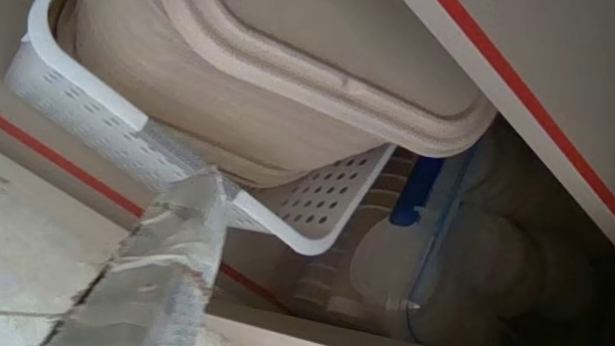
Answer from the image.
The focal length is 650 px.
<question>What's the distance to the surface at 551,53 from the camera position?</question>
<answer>In this image, the depth of the surface at 551,53 is roughly 310 mm.</answer>
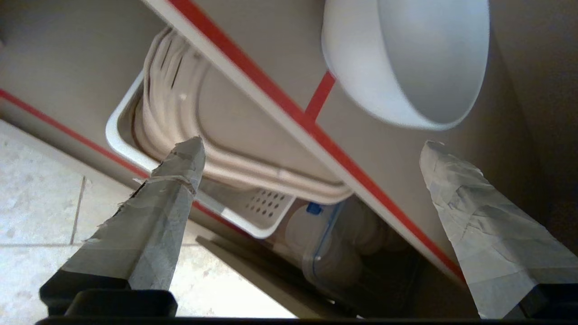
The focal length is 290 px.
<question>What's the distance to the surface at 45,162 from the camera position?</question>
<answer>In this image, the depth of the surface at 45,162 is roughly 474 mm.</answer>
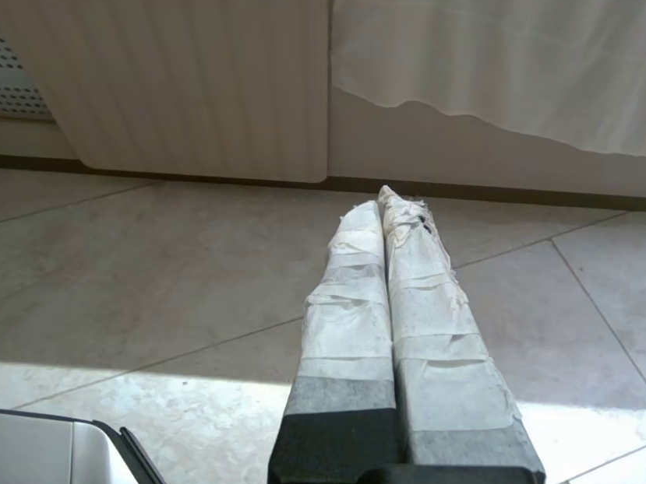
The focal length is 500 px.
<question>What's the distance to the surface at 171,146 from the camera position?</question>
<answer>In this image, the depth of the surface at 171,146 is roughly 776 mm.</answer>
